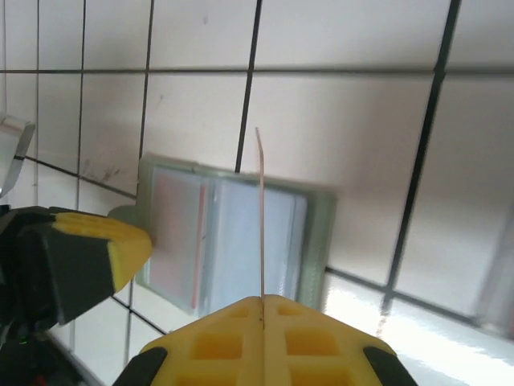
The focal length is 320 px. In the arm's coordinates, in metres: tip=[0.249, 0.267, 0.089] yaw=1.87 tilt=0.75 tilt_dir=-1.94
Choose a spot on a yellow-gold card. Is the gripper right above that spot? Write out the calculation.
Yellow-gold card: at (260, 209)
Spot straight below the gripper: (357, 260)
Gap right in the picture ≈ -0.052 m
Gap up in the picture ≈ 0.024 m
Picture right, in the arm's axes = (cos(yaw), sin(yaw)) = (cos(1.87), sin(1.87)) = (-0.295, 0.956)
Picture up, in the arm's axes = (-sin(yaw), cos(yaw)) = (-0.956, -0.295)
Move = gap right × picture right + gap up × picture up = -0.052 × (-0.295, 0.956) + 0.024 × (-0.956, -0.295) = (-0.008, -0.057) m
Target = tip + move = (0.249, 0.267) + (-0.008, -0.057) = (0.241, 0.210) m
Distance to move = √((-0.008)² + (-0.057)²) = 0.058 m
Lined up (within 0.02 m)? 0.058 ≥ 0.02, so no
